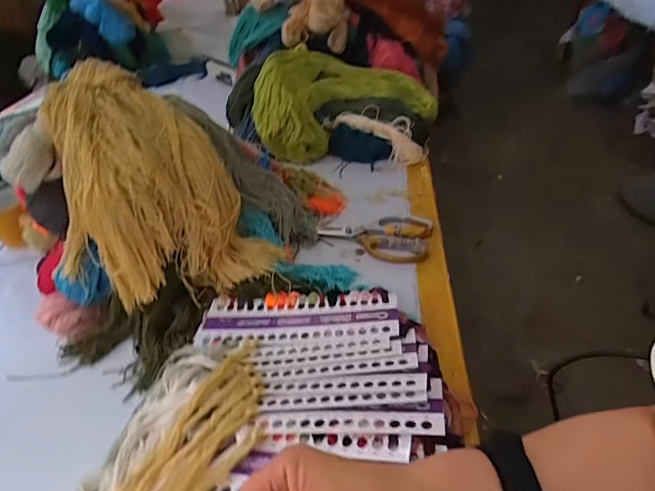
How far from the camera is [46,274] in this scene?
0.622 metres

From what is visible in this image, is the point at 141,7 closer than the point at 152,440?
No

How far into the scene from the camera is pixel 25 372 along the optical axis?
56.1cm

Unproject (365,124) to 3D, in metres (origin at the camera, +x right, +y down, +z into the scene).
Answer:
(0.081, -0.255, 0.934)

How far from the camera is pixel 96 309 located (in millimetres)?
591

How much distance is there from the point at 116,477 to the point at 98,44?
4.629 ft

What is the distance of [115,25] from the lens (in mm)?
1433

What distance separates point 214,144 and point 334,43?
0.708 m

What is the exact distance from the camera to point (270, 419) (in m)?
0.414

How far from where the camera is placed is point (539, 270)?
72.55 inches

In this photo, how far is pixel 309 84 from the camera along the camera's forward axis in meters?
1.081

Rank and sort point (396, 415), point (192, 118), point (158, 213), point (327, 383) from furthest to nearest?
point (192, 118) > point (158, 213) > point (327, 383) > point (396, 415)

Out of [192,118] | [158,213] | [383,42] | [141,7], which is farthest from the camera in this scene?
[141,7]

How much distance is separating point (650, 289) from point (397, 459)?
151.7 cm

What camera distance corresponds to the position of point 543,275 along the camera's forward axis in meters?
1.844

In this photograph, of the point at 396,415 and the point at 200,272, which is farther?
the point at 200,272

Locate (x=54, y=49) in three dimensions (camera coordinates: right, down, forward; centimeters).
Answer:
(-89.8, -64.3, 145.2)

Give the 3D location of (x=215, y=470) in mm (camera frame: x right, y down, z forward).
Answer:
(-97, 194, 381)

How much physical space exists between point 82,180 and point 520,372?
119.9cm

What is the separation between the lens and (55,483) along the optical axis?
0.448m

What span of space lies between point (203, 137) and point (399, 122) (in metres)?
0.487

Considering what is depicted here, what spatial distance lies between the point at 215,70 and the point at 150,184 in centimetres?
108.0

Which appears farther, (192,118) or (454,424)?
(192,118)
